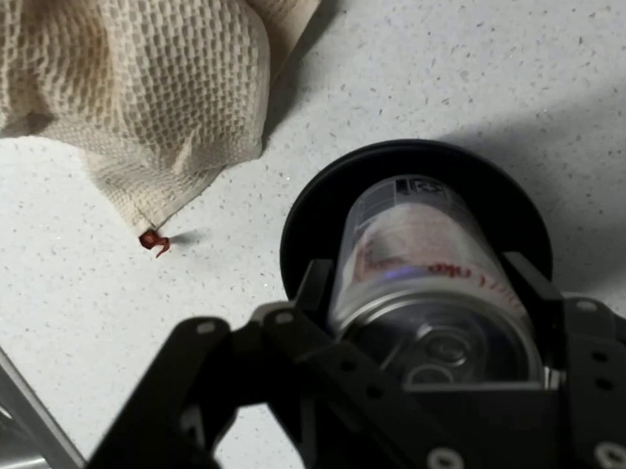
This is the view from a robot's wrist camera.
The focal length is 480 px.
Locate the can and estimate the distance from the camera (millimeters). Answer: x=413, y=247, 138 mm
The spot at x=490, y=404 is how far from the spot at x=131, y=104? Answer in millimeters. Answer: around 186 mm
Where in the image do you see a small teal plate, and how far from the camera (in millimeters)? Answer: I can't tell, because I don't see any small teal plate.
